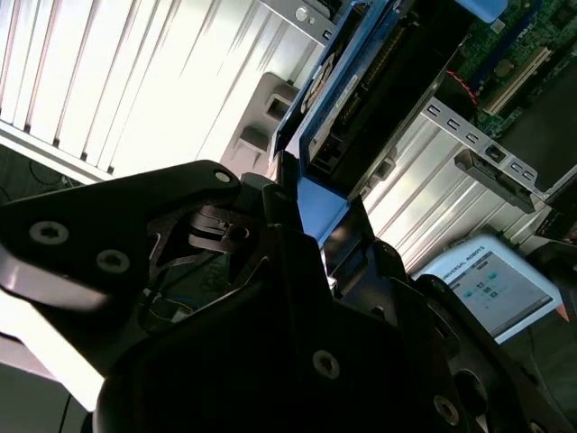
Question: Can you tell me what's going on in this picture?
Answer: A black robot gripper reaches toward a blue-and-black part above a ridged metal surface, with a green circuit board and a lit touchscreen nearby.

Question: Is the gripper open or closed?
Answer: It looks nearly closed.

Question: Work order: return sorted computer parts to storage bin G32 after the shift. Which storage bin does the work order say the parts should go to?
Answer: The parts should go to bin G32.

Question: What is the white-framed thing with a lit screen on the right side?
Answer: It is a Universal Robots control tablet, or teach pendant.

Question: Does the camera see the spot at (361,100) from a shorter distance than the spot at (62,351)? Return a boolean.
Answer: False

